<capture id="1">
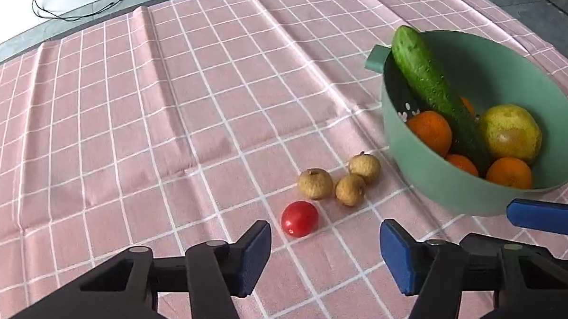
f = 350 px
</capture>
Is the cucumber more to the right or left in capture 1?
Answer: Right
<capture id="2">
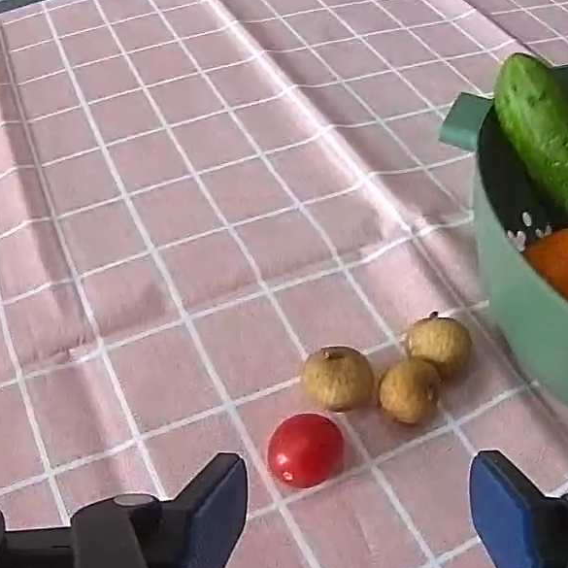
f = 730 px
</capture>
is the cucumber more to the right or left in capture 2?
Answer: Right
